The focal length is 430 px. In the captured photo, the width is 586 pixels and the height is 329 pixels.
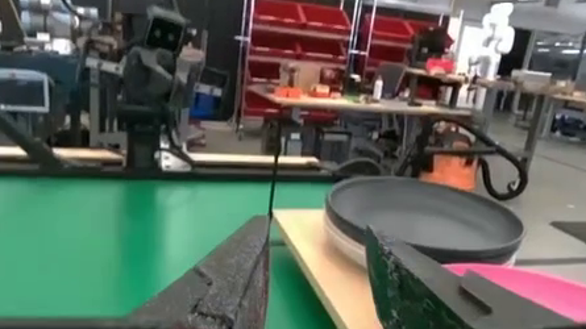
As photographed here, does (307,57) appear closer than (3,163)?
No

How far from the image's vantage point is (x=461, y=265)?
350mm

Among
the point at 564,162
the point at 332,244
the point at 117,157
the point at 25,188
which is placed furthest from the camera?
the point at 564,162

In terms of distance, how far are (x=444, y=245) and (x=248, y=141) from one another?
3350 millimetres

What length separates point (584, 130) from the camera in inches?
227.38

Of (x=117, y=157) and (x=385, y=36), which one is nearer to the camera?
(x=117, y=157)

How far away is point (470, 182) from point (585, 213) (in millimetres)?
1011

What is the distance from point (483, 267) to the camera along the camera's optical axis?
1.146ft

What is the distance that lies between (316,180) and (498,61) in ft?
9.855

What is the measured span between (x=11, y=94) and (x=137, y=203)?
209.6 cm

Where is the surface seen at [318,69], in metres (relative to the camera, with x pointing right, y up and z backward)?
(0.188, 0.737, -3.287)

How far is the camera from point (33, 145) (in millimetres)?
621

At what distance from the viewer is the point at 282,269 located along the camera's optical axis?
0.482m

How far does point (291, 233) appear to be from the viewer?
471 mm

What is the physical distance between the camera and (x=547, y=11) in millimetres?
5116

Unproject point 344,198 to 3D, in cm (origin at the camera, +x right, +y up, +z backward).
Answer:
(5.5, -3.7, -46.9)

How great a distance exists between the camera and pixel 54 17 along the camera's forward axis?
231.1 cm

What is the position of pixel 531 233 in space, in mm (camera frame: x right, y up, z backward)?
(1565, -455, -2882)

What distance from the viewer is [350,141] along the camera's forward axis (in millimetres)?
3271

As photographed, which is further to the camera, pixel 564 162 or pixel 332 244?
pixel 564 162

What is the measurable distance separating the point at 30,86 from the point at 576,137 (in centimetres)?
639.5

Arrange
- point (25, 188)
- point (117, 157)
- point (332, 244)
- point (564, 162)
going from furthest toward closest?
point (564, 162) → point (117, 157) → point (25, 188) → point (332, 244)

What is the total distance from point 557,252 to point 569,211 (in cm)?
96.1
